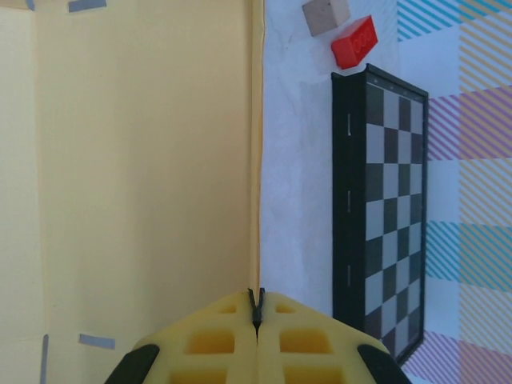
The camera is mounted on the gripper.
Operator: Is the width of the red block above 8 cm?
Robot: Nope.
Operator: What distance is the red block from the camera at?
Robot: Depth: 33.0 cm.
